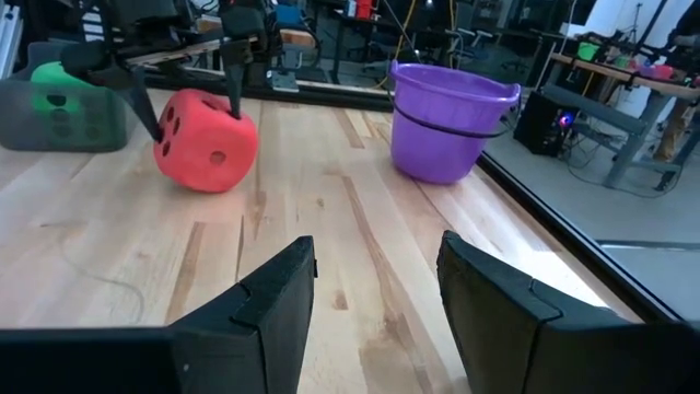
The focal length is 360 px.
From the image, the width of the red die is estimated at 10.2 cm.
